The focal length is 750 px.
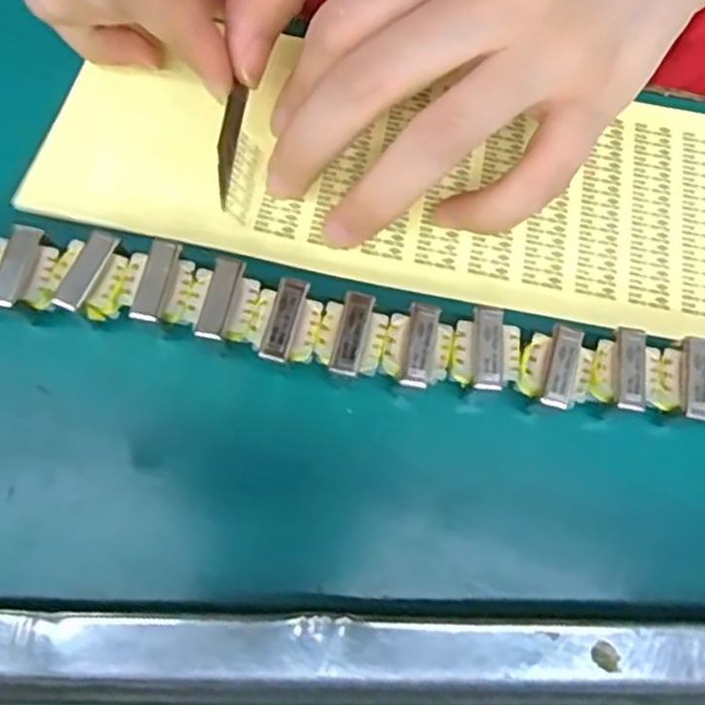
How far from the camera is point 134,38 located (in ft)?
0.680

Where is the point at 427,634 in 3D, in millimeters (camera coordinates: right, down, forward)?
(17, 55, 175)

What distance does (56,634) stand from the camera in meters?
0.173

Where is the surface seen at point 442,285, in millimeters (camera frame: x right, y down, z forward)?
(26, -21, 210)

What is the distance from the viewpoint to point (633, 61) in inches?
7.36

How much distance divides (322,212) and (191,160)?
0.042m

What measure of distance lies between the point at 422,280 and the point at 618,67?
80 millimetres

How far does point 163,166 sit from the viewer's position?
0.214 meters

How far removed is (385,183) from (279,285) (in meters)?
0.037

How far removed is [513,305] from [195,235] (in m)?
0.091

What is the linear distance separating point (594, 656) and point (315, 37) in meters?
0.156

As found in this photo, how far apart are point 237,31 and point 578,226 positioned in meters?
0.112

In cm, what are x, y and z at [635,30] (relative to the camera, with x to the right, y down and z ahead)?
(7.7, -8.8, 18.3)

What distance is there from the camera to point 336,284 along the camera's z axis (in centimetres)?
19.0

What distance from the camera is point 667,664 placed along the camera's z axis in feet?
0.590

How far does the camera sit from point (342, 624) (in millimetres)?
173

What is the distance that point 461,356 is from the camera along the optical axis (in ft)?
0.622

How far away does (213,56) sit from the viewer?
0.180 m
